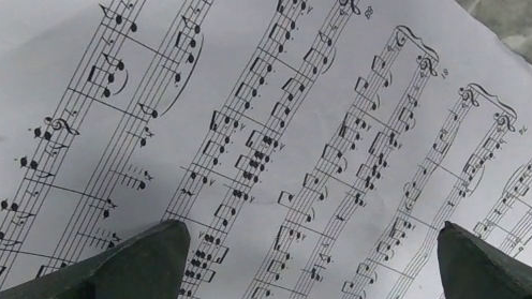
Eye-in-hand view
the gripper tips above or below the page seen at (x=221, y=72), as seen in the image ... below
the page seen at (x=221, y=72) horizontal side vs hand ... left
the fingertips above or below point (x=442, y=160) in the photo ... below
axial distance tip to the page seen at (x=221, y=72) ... 33 mm
